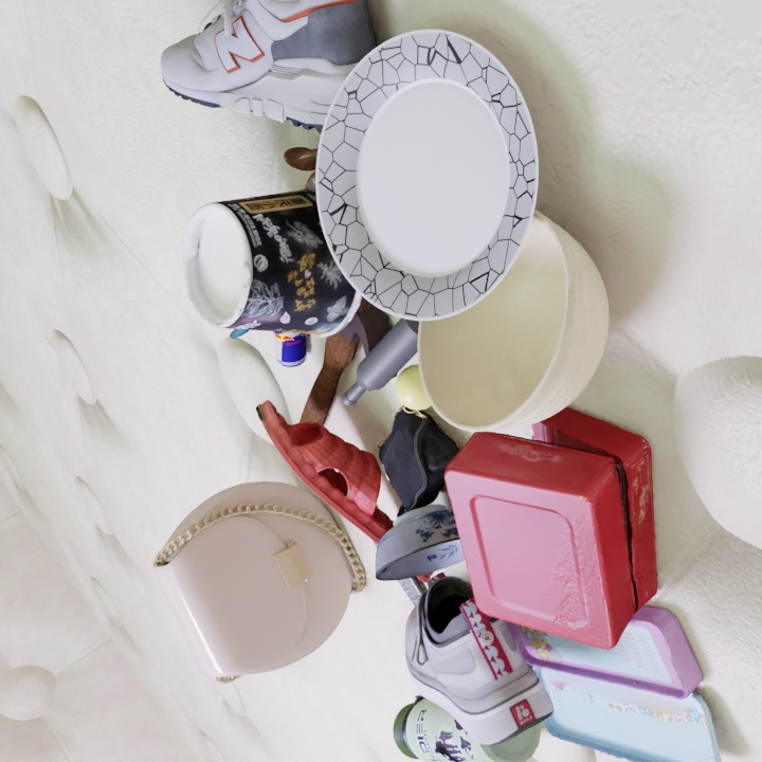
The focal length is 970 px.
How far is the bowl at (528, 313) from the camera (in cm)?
65.1
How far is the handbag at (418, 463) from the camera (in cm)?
89.9
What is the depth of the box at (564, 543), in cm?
73.0
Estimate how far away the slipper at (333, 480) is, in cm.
97.0
